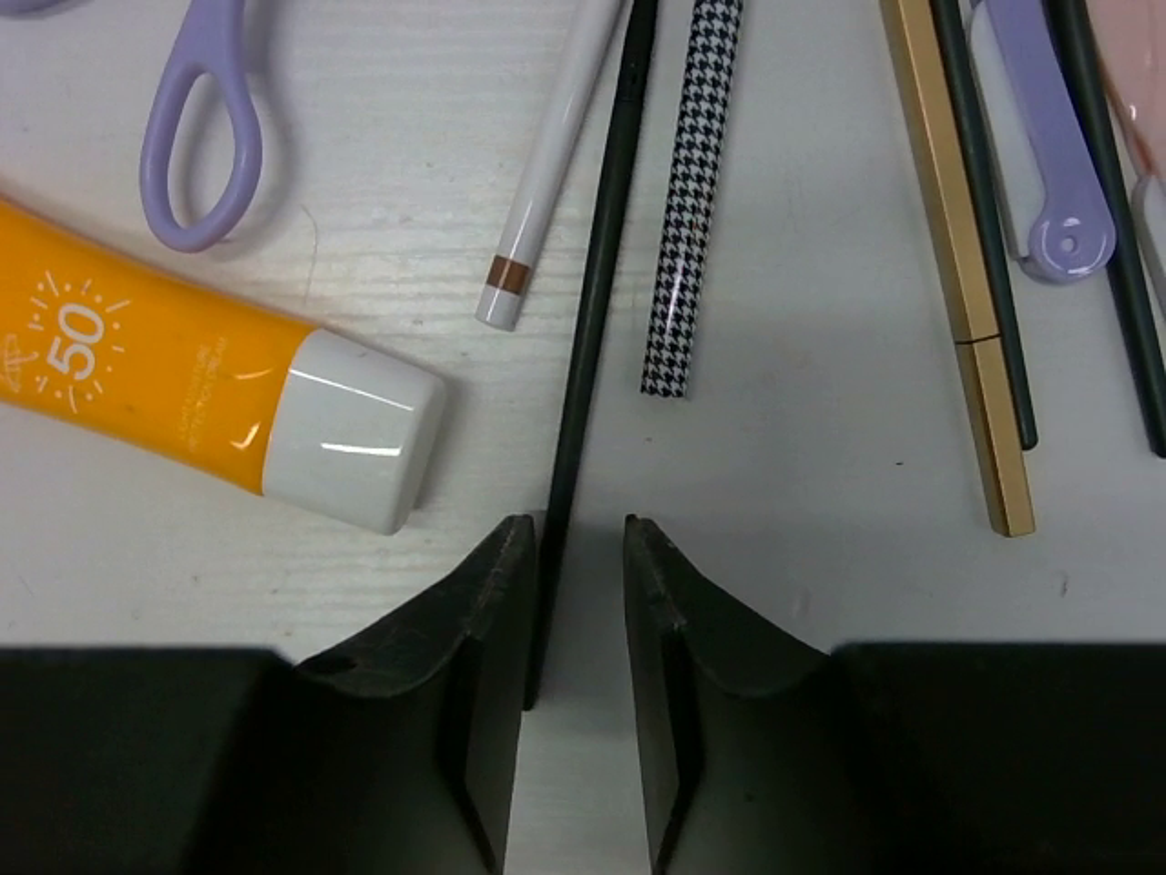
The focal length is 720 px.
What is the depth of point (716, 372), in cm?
14.5
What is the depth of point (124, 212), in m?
0.149
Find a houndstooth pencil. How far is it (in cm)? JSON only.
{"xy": [689, 201], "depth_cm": 13.6}
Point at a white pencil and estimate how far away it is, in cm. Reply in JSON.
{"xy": [547, 183], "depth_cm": 14.2}
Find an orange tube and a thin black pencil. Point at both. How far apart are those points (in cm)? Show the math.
Orange tube: pixel (146, 392), depth ≈ 13.6 cm
Thin black pencil: pixel (593, 310), depth ≈ 14.2 cm
Offset across the image ≈ 8.7 cm
Depth offset = 14.2 - 13.6 = 0.6 cm
Straight-line distance = sqrt(offset across the image^2 + depth offset^2) = sqrt(8.7^2 + 0.6^2) = 8.7 cm
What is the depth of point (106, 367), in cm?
13.6
